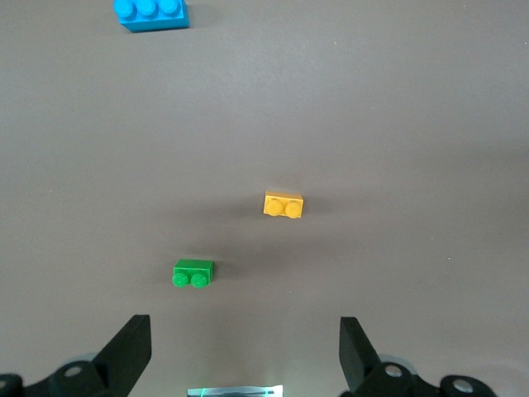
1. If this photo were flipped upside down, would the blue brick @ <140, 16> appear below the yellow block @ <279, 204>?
yes
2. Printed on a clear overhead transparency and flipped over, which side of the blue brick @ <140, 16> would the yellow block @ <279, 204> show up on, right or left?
left
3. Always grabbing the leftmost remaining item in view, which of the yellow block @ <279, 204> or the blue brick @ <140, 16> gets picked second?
the yellow block
